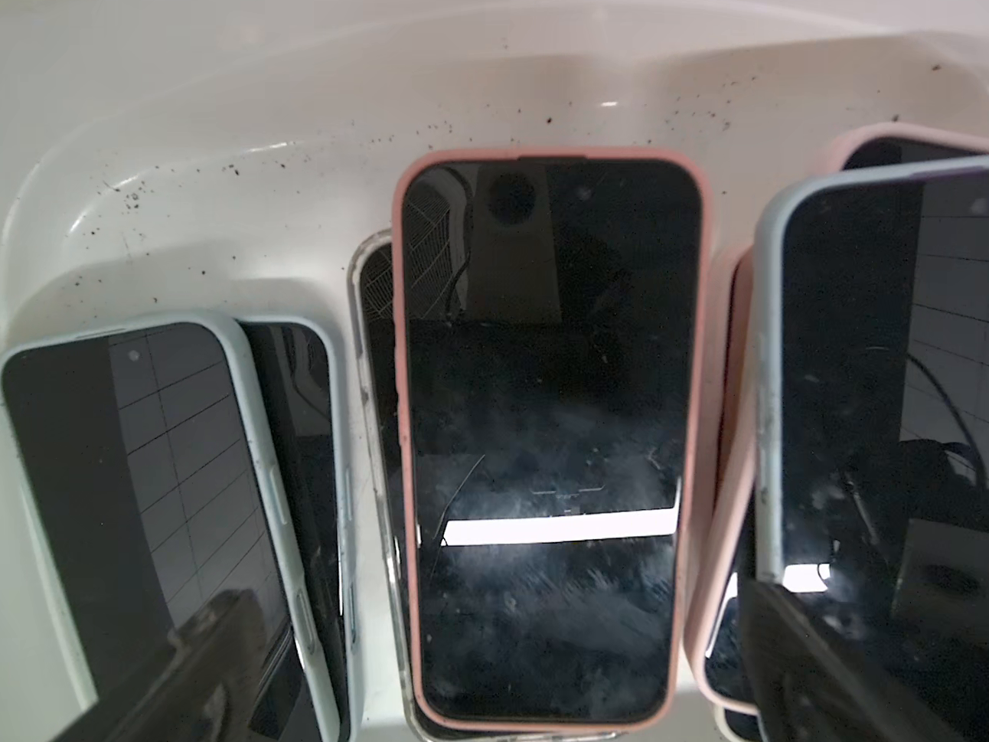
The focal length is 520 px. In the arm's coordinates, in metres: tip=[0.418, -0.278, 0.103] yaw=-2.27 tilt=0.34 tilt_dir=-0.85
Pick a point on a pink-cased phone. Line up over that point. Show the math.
Pink-cased phone: pixel (549, 434)
Going straight down, the gripper lands at: (472, 498)
Gap right in the image ≈ 0.019 m
Gap up in the image ≈ 0.016 m
Image right, in the arm's axes = (cos(yaw), sin(yaw)) = (cos(-2.27), sin(-2.27)) = (-0.644, -0.765)
Image up, in the arm's axes = (-sin(yaw), cos(yaw)) = (0.765, -0.644)
Move = gap right * image right + gap up * image up = 0.019 * (-0.644, -0.765) + 0.016 * (0.765, -0.644) = (0.000, -0.025) m
Goal = tip + move = (0.418, -0.278) + (0.000, -0.025) = (0.418, -0.303) m
Length of the move = sqrt(0.000^2 + (-0.025)^2) = 0.025 m
Lined up already (within 0.02 m)? 0.025 >= 0.02, so no
